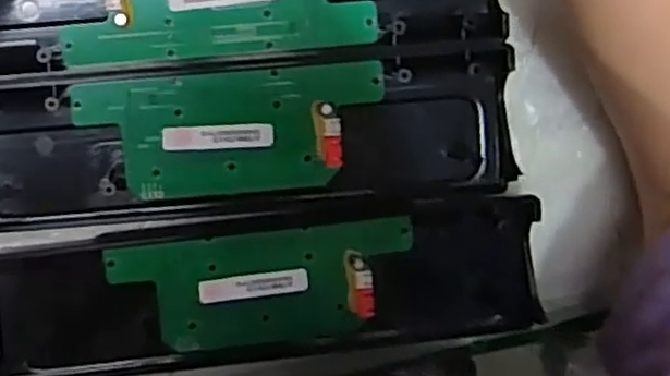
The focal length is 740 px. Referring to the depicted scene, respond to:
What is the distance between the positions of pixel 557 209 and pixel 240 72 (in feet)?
0.531

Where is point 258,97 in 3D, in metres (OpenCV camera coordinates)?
(-0.035, -0.041, 0.329)

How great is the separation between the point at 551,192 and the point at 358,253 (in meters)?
0.096

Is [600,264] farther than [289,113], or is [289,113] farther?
[600,264]

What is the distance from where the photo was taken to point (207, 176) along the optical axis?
33.2 cm

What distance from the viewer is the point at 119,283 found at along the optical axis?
331 mm

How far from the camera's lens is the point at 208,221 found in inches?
13.43

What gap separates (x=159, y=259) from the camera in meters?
0.330

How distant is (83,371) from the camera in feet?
1.125

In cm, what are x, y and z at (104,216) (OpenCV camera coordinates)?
(-10.6, 1.3, 33.1)

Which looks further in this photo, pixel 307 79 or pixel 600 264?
pixel 600 264

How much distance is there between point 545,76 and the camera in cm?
36.0

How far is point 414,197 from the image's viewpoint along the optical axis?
1.178ft

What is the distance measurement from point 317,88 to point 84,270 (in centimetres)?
13.2

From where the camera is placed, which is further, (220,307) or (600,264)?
(600,264)

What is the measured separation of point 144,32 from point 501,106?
0.164m

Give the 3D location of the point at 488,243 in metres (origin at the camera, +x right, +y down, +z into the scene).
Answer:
(0.067, 0.024, 0.369)

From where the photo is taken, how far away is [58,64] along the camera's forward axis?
1.011 ft

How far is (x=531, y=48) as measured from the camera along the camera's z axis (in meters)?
0.357

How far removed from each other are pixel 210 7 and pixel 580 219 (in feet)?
0.649

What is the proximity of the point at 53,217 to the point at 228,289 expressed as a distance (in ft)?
0.281
